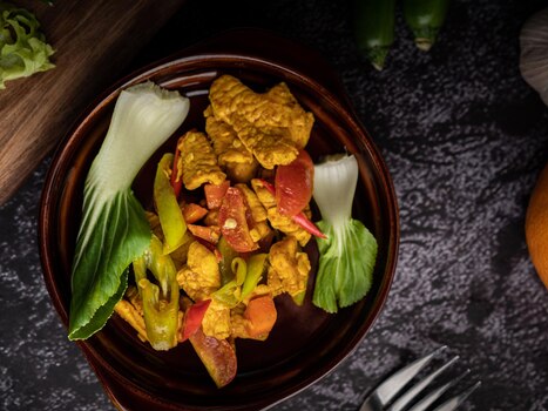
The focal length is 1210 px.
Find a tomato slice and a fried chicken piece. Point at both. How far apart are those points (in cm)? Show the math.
Tomato slice: pixel (295, 184), depth ≈ 52.3 cm
Fried chicken piece: pixel (262, 120), depth ≈ 52.0 cm
Offset in the image plane ≈ 3.1 cm
Depth offset = 52.3 - 52.0 = 0.3 cm
Distance = sqrt(offset in the image plane^2 + depth offset^2) = sqrt(3.1^2 + 0.3^2) = 3.1 cm
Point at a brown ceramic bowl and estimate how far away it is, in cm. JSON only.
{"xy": [296, 327], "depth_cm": 55.9}
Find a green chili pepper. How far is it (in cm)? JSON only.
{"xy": [159, 296], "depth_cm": 53.3}
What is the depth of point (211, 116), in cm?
53.1
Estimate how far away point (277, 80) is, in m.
0.537
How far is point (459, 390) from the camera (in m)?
0.593
